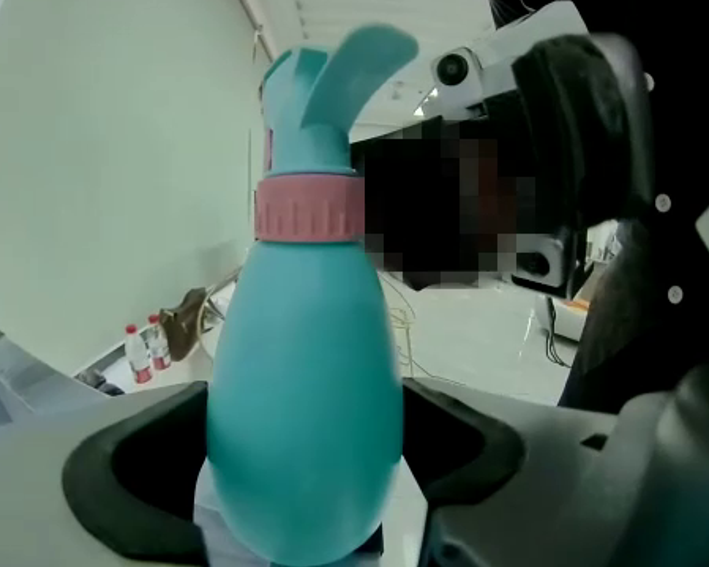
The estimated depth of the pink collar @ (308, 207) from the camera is 0.07 m.
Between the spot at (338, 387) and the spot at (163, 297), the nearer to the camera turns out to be the spot at (338, 387).
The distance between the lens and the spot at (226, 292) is 1.31 m.
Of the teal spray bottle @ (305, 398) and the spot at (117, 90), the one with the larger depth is the spot at (117, 90).
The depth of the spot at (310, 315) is 0.07 m.
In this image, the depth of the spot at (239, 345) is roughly 0.08 m.
